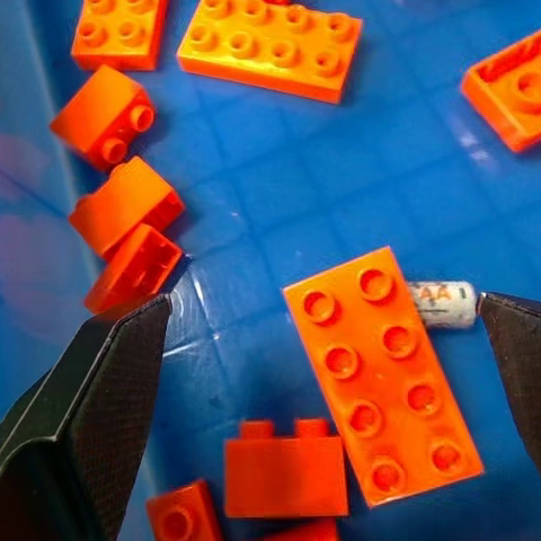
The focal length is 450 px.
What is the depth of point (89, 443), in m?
0.06
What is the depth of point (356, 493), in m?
0.12
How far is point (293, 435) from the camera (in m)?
0.13
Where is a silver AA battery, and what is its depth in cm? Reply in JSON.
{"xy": [445, 303], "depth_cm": 12.5}
